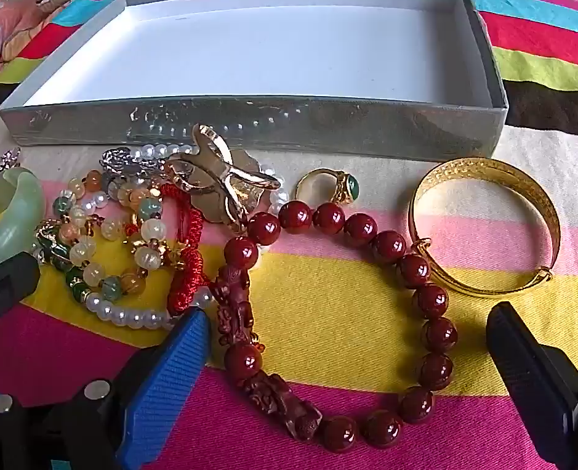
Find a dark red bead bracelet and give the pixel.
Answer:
(385, 246)

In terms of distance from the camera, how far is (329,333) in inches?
4.70

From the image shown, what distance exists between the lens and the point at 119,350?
125 mm

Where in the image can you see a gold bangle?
(487,230)

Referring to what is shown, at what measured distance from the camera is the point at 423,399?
0.096 m

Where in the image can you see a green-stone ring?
(330, 187)

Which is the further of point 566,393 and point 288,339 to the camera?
point 288,339

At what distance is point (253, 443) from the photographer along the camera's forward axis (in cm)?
10.3

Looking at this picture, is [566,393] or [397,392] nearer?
[566,393]

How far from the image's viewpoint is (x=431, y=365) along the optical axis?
0.102m

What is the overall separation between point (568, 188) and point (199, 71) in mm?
215

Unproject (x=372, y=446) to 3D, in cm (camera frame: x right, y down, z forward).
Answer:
(2.2, 6.2, 9.7)

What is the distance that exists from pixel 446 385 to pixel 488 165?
0.092 meters

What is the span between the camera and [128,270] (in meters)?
0.132

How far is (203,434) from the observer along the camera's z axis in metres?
0.106

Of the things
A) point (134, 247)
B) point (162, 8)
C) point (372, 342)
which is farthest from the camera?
point (162, 8)

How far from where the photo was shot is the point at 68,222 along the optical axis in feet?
0.484

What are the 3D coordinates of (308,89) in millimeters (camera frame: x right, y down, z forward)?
(9, -77, 190)

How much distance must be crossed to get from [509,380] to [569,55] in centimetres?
24.9

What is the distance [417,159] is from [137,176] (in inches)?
4.85
